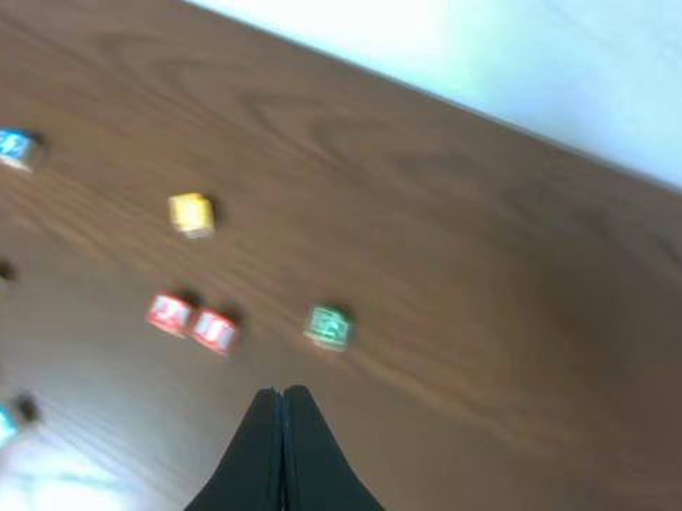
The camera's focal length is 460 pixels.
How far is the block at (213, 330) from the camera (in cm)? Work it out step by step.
Real size ≈ 3.9 cm
Opposite edges: (197, 322), (232, 340)
Apparent size = √((232 - 197)² + (340 - 322)²) = 39 px
Distance = focal length × real size / apparent size = 460 × 3.9 / 39 = 46.0 cm
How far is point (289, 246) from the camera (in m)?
0.51
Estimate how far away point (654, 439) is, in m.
0.46
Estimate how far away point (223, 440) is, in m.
0.45
